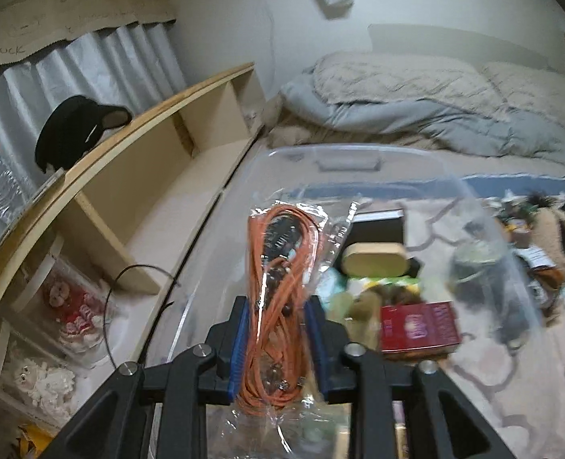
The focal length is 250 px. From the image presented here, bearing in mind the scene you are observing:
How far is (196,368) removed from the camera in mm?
66

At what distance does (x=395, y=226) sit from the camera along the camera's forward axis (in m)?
0.31

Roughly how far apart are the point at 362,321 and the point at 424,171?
51.0cm

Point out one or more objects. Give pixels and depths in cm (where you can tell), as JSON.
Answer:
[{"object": "clear storage bin", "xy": [356, 158]}, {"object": "tan oval tin", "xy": [375, 260], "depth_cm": 31.1}, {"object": "red box", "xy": [416, 327], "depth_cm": 20.8}]

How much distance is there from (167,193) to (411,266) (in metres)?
0.74

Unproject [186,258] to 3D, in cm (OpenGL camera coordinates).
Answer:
(-22.0, -6.5, -53.8)

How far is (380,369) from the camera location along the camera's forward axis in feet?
0.21

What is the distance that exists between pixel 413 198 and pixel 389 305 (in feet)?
1.05

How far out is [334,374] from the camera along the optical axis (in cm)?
6.8

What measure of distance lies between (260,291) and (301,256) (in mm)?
33

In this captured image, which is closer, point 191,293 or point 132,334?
point 132,334

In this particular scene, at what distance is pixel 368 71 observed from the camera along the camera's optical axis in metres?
0.64

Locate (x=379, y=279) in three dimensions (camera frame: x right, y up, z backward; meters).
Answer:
(0.134, -0.067, -0.317)

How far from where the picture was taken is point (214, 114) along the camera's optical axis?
0.85 m

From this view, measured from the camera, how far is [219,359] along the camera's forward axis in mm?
74

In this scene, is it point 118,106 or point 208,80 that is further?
point 208,80

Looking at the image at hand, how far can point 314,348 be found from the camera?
83 mm

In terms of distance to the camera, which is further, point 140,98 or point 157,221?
point 140,98
